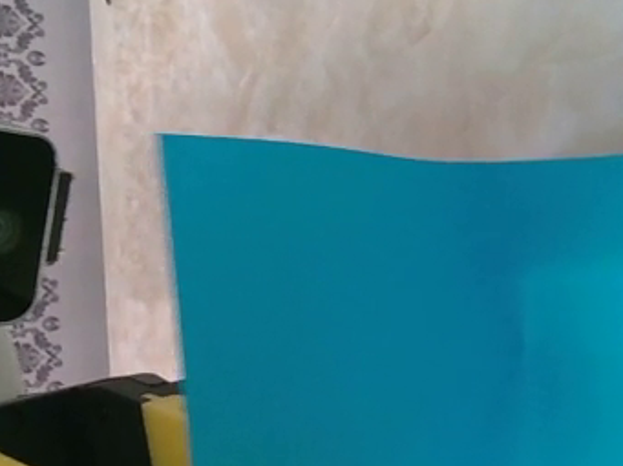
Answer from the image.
depth reading for the surface at (570, 19):
168 millimetres.
closer: the surface at (587, 90) or the surface at (92, 84):
The surface at (587, 90).
camera depth of the surface at (86, 158):
665 millimetres.
the surface at (128, 390) camera distance:
163 millimetres.
dist the surface at (570, 19) to the surface at (587, 90):
18 millimetres.
the surface at (561, 203) distance from viewpoint:
167 millimetres.
